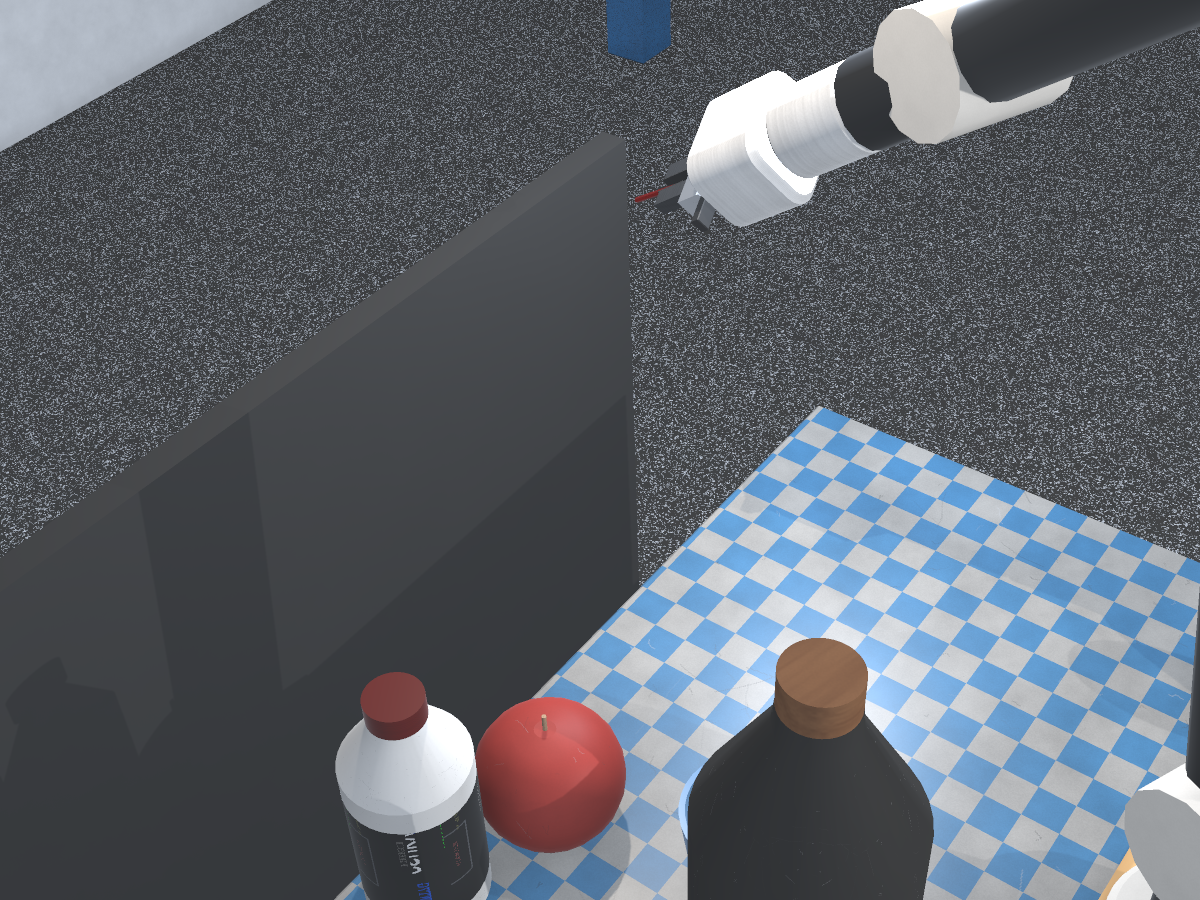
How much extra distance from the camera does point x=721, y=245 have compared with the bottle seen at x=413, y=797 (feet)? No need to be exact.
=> 7 ft.
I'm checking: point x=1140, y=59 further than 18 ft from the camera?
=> No.
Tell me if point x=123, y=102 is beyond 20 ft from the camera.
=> No.
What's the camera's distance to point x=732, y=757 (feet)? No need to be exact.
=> 2 ft.
